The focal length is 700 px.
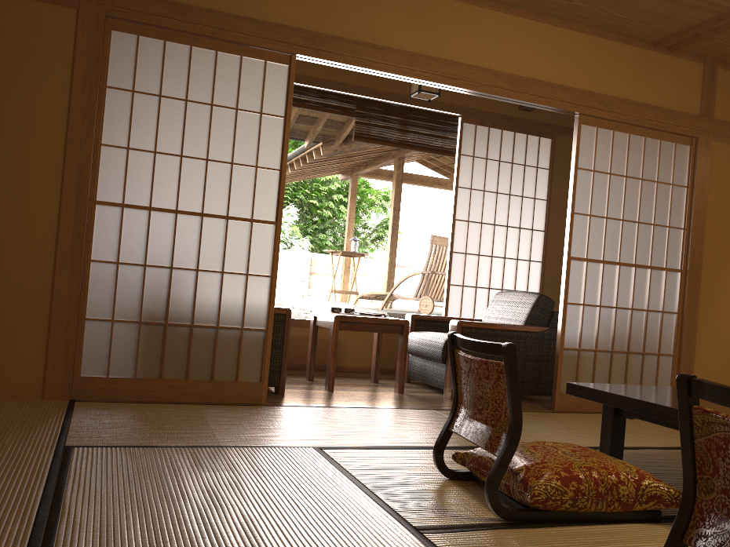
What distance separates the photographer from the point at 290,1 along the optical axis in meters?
3.84

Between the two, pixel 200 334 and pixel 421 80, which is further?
pixel 200 334

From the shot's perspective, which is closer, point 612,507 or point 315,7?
point 612,507

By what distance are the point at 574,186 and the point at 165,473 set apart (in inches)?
128

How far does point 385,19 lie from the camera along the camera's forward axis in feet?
13.3

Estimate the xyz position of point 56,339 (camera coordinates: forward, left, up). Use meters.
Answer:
(3.43, 1.52, -0.33)

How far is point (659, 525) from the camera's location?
7.24ft

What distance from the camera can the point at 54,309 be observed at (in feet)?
11.3

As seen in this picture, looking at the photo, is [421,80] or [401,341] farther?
[401,341]

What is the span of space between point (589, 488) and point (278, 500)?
97 cm

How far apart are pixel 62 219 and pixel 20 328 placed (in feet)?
1.86

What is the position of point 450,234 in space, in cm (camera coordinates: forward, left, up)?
(609, -75, 34)

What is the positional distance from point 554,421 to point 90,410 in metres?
2.55

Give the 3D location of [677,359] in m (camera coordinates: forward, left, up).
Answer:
(4.83, -2.17, -0.60)

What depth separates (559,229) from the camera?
6.47 meters

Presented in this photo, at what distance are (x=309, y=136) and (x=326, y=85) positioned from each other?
5.36 ft

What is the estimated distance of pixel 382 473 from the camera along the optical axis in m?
2.56

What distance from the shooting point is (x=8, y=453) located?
7.93ft

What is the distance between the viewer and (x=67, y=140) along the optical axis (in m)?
3.45

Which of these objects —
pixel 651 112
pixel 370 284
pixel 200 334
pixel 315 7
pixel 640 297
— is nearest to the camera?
pixel 315 7

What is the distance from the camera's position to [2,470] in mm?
2207

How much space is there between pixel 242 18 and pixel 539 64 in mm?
1880

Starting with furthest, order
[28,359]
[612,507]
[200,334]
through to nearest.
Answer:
[200,334], [28,359], [612,507]
